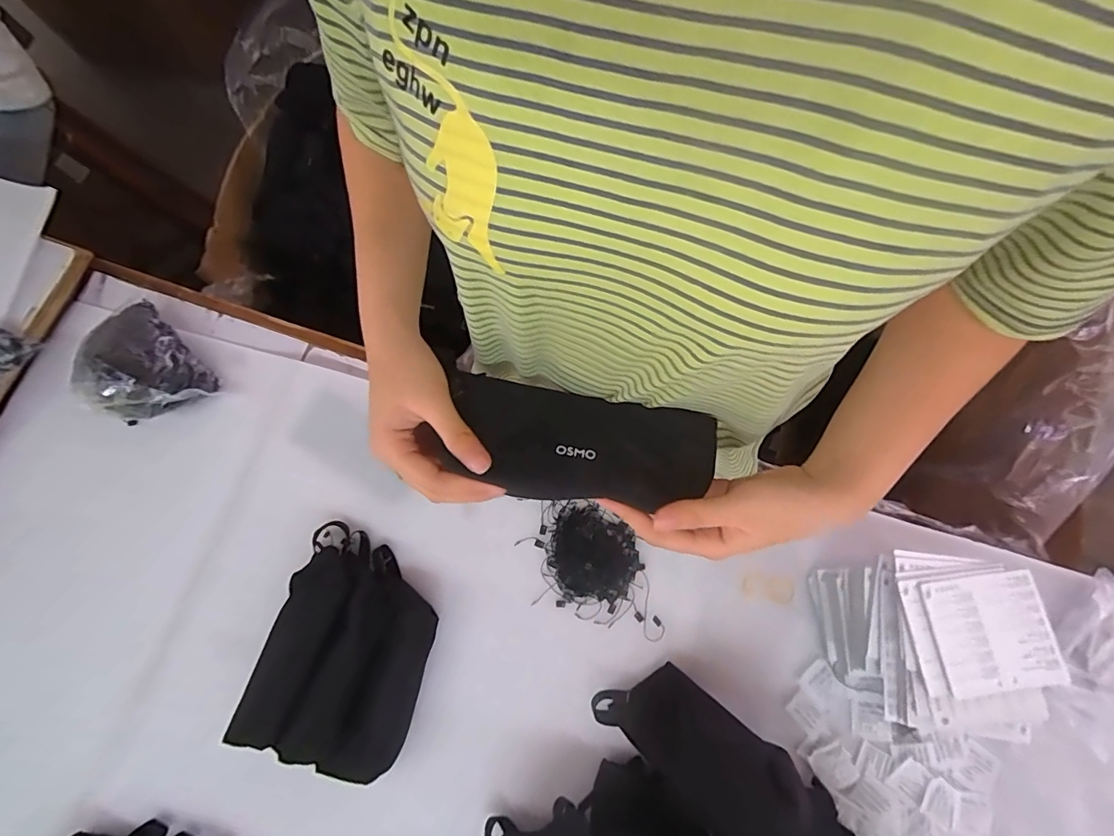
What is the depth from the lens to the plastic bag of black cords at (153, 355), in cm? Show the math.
Opposite edges: (98, 323), (175, 409)
Real span across the line of sight: about 13.9 cm
Apparent span = sqrt((175 - 98)^2 + (409 - 323)^2) = 115 px
Focal length: about 490 px
Distance = focal length * real span / apparent span = 490 * 13.9 / 115 = 59.2 cm
